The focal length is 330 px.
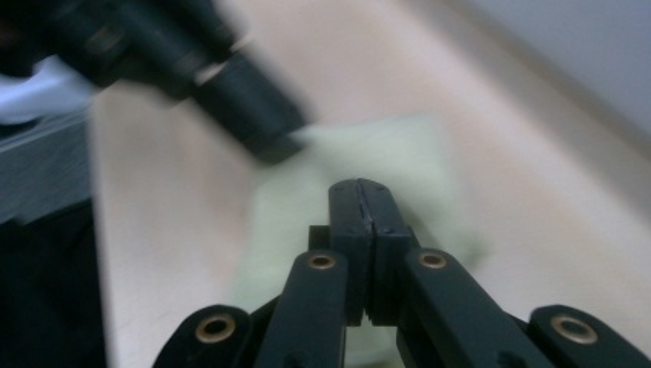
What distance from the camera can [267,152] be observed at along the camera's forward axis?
4.93 inches

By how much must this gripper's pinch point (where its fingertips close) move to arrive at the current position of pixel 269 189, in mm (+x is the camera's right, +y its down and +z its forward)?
(-35, -4, 48)

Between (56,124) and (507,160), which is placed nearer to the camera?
(507,160)

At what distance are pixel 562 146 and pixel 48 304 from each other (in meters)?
0.324

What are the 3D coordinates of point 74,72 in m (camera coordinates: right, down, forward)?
(-0.073, -0.032, 0.096)

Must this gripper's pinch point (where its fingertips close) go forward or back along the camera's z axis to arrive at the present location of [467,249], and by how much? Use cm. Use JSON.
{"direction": "forward", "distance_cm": 2.4}

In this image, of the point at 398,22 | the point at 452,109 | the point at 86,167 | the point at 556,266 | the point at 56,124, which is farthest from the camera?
the point at 56,124

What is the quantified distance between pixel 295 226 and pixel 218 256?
36 millimetres

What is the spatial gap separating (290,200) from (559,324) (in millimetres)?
117

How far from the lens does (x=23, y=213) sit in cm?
94.6

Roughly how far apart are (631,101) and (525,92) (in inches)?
1.72

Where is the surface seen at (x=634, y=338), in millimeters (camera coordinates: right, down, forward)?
(107, 53, 115)

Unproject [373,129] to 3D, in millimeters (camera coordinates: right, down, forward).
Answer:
(26, -28, 175)

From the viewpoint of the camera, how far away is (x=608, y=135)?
160 mm

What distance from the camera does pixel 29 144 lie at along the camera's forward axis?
42.59 inches

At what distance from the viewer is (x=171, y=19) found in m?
0.105

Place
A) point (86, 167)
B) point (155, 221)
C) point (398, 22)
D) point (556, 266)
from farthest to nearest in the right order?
point (86, 167)
point (398, 22)
point (155, 221)
point (556, 266)

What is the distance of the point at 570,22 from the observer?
16.0 centimetres

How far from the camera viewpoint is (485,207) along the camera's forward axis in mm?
146

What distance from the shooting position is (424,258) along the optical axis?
0.215 feet

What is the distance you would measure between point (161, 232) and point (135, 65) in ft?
0.267

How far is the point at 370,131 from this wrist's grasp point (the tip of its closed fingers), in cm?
7.2

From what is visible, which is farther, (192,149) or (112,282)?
(192,149)

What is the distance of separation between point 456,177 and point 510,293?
0.054m

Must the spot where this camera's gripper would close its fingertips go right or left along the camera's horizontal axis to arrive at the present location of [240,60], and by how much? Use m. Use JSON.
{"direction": "left", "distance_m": 0.038}

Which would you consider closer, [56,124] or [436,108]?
[436,108]

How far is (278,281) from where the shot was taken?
127 millimetres
